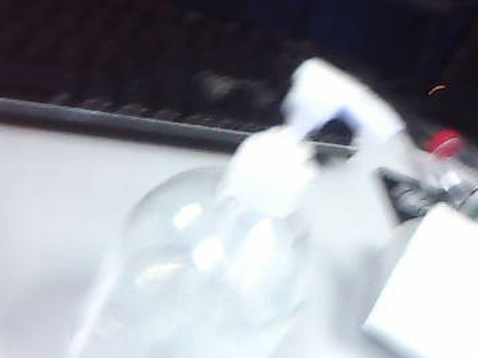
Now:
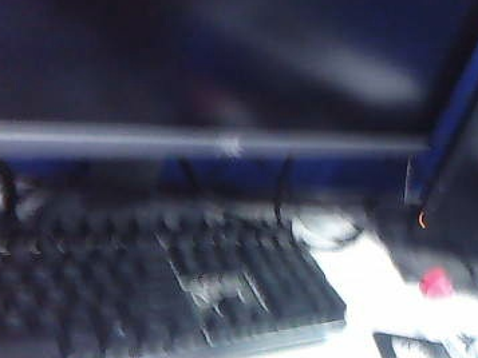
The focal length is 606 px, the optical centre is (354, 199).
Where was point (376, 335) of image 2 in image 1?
[381, 171]
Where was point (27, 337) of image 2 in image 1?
[47, 64]
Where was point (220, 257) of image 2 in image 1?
[237, 57]
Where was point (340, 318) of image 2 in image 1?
[350, 145]
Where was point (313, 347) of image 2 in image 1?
[318, 167]
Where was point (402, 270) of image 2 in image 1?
[410, 131]
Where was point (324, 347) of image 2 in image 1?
[328, 170]
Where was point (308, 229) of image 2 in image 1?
hidden
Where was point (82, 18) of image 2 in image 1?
out of view
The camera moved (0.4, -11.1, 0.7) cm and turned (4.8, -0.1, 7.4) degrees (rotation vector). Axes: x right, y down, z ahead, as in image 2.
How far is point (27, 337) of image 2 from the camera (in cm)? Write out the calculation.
Same point in image 1: (47, 64)
Lens distortion: small
Corrected for the turn = (47, 64) rotated by (-4.8, 0.1, -7.4) degrees = (41, 156)
Shift in y = 156 - 337 = -181 px
Pixels from centre = 156 - 199 = -43 px
Depth = (focal length × move down - pixels from centre × move ahead) / shift = (606 × (-11.1) - (-43) × 0.7) / (-181) = (-6726.6 - (-30.1)) / (-181) = -6696.5 / (-181) = 37.0 cm
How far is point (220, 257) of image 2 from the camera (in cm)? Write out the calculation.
Same point in image 1: (237, 57)
Lens distortion: small
Corrected for the turn = (237, 57) rotated by (-4.8, 0.1, -7.4) degrees = (226, 125)
Shift in y = 125 - 257 = -132 px
Pixels from centre = 125 - 199 = -74 px
Depth = (focal length × move down - pixels from centre × move ahead) / shift = (606 × (-11.1) - (-74) × 0.7) / (-132) = (-6726.6 - (-51.8)) / (-132) = -6674.8 / (-132) = 50.6 cm
